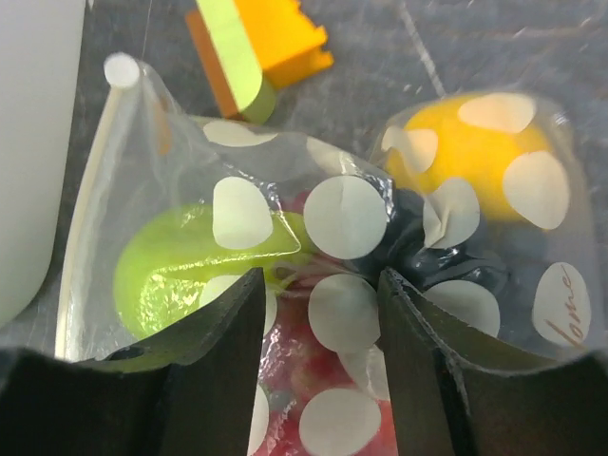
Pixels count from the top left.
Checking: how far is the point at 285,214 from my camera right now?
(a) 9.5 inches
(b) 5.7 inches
(b) 5.7 inches
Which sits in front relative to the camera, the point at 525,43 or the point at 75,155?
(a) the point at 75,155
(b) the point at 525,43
(b) the point at 525,43
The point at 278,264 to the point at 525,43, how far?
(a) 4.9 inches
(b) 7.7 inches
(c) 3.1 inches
(b) 7.7 inches
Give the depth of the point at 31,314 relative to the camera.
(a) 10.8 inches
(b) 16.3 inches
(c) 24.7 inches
(a) 10.8 inches
